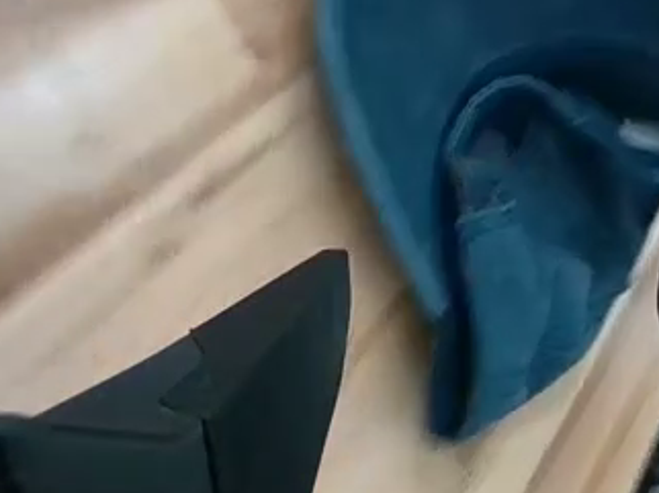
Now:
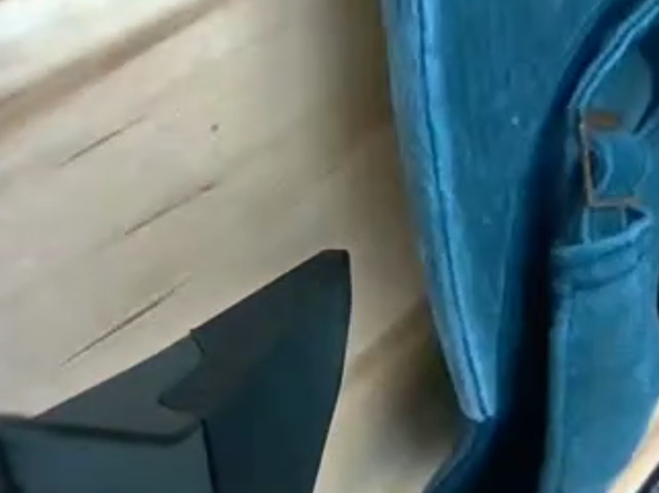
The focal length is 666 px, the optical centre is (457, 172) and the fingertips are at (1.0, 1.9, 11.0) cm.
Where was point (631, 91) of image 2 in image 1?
[493, 150]
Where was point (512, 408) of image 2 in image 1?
[454, 307]
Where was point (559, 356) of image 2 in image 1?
[470, 276]
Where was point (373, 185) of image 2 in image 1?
[358, 219]
